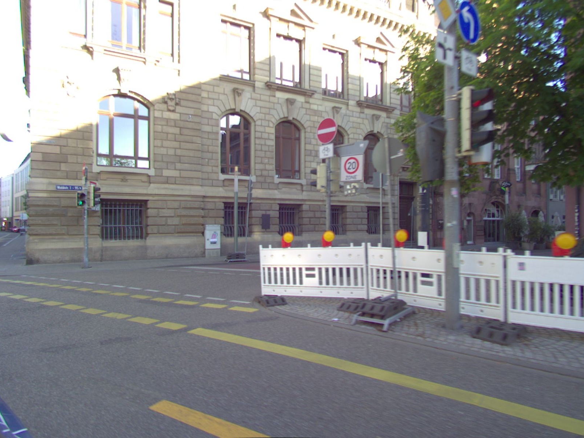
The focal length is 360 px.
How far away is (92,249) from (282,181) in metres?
10.2

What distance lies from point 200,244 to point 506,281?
1486 centimetres

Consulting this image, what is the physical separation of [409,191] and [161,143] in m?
17.8

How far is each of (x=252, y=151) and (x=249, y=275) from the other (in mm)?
10243

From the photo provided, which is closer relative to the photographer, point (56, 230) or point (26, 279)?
point (26, 279)

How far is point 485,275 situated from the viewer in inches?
208

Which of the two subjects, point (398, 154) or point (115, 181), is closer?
point (398, 154)

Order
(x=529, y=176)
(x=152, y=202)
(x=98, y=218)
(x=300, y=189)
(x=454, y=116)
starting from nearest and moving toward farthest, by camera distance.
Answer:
(x=454, y=116), (x=529, y=176), (x=98, y=218), (x=152, y=202), (x=300, y=189)

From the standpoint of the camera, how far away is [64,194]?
15.1 meters

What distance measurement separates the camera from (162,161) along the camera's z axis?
1716cm

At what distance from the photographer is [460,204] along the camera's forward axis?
16.7 feet

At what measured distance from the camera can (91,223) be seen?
51.4ft

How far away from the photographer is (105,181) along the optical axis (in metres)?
16.0

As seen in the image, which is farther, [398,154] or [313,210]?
[313,210]

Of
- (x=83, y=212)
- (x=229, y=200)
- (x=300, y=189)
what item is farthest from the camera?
(x=300, y=189)

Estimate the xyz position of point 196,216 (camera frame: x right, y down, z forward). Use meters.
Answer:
(-4.76, -0.10, 17.93)

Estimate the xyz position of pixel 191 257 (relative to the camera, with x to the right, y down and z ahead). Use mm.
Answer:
(-4810, 1788, 17206)

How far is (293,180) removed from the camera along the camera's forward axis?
20931 mm

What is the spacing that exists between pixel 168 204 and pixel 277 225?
6.08 meters

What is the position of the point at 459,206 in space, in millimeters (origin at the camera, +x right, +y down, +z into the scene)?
(2214, -166, 4917)

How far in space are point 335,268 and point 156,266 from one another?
10.3 metres

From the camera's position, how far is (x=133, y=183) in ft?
54.2

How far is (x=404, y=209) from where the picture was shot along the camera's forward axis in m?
26.6
